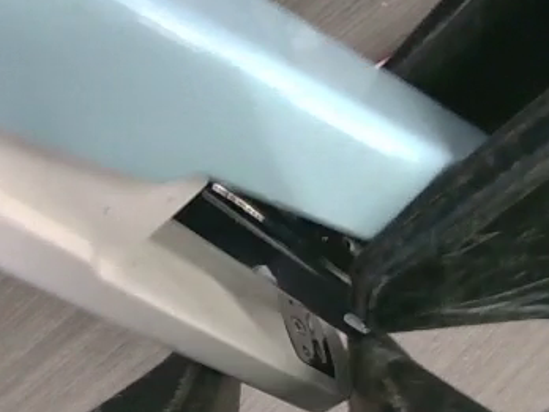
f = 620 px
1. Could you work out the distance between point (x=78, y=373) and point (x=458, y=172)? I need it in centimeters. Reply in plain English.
~19.4 centimeters
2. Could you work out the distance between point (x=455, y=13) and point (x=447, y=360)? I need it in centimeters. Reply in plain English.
~20.9 centimeters
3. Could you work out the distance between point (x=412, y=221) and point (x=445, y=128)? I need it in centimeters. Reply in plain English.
~1.5 centimeters
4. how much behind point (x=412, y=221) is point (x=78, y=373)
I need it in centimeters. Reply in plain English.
Point (x=78, y=373) sits 15.0 centimeters further back.
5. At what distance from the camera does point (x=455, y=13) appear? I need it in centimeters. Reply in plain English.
About 10.6 centimeters.
